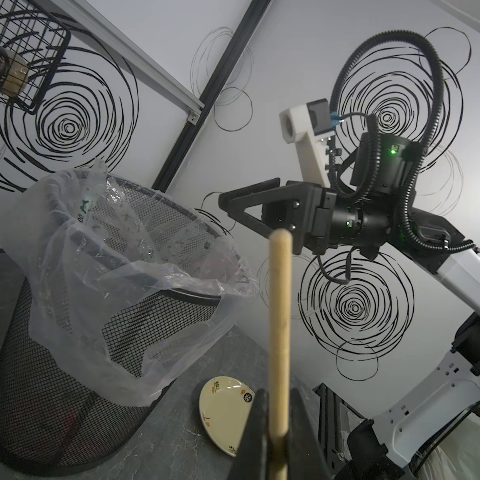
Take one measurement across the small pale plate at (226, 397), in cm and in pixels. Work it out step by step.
Actual size ≈ 12.5 cm
Edge pixels: (212, 441), (232, 378)
Apparent size = √((232 − 212)² + (441 − 378)²) = 66 px
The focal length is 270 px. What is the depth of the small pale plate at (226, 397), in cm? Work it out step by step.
Distance = focal length × actual size ÷ apparent size = 270 × 12.5 ÷ 66 = 51.1 cm
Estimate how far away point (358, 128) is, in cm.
71.8
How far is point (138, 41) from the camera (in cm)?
51.4
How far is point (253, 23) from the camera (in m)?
0.73
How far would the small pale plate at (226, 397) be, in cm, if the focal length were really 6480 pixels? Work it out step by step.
Distance = focal length × actual size ÷ apparent size = 6480 × 12.5 ÷ 66 = 1227.3 cm
